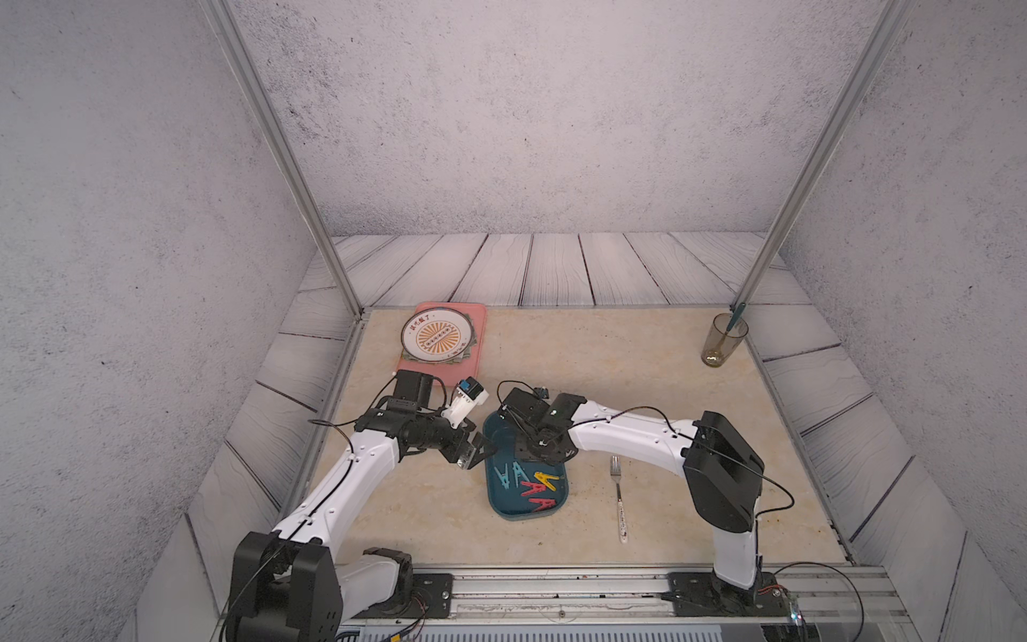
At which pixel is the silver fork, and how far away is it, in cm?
(616, 473), 90.5 cm
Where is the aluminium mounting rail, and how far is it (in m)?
(619, 594), 0.759 m
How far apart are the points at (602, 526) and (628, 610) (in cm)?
14.7
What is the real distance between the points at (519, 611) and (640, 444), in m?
0.440
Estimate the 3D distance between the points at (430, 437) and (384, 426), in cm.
12.1
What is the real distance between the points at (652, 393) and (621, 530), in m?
0.359
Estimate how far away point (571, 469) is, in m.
0.912
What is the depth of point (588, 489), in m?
0.881
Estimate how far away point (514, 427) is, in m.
0.704
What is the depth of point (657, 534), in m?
0.815
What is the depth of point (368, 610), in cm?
73.2
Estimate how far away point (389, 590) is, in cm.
62.2
